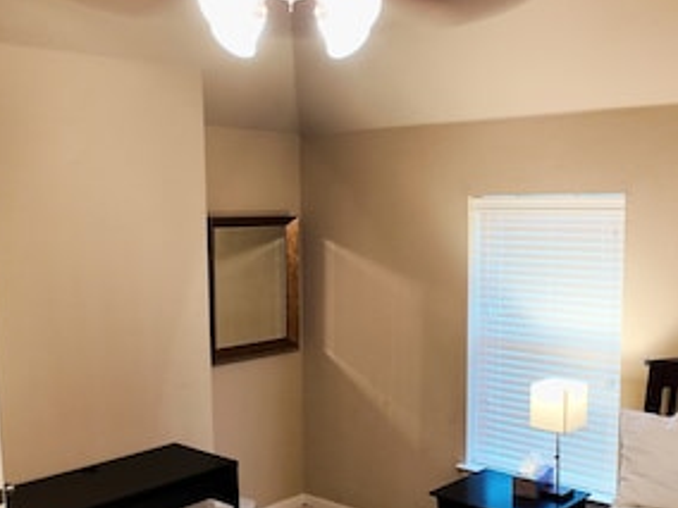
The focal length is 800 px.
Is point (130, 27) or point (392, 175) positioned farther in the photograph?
point (392, 175)

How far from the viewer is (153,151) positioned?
13.5 feet

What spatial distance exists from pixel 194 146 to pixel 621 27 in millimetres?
2184

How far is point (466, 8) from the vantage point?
353 centimetres

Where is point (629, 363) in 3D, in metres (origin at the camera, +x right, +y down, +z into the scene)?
(1.38, 0.52, 3.72)

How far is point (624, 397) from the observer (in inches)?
148

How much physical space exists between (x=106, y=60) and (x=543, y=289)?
2.42 m

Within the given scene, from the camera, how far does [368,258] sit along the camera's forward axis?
4775mm

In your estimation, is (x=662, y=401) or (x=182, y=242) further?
(x=182, y=242)

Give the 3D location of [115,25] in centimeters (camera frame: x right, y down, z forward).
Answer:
(-99, -102, 370)

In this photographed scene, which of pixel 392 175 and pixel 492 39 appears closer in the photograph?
pixel 492 39

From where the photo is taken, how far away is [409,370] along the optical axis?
4625 mm

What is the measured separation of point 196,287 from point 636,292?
7.35 ft

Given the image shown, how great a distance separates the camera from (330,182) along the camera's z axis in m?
4.94

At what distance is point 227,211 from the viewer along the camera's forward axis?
4.75m

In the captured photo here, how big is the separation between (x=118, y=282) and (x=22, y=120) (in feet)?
2.84

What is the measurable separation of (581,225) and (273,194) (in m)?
1.94

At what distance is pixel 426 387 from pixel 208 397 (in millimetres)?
1216

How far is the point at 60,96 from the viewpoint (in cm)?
375

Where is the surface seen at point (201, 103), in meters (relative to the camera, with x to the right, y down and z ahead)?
(-0.71, -0.78, 4.27)

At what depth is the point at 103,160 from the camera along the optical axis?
12.8 ft
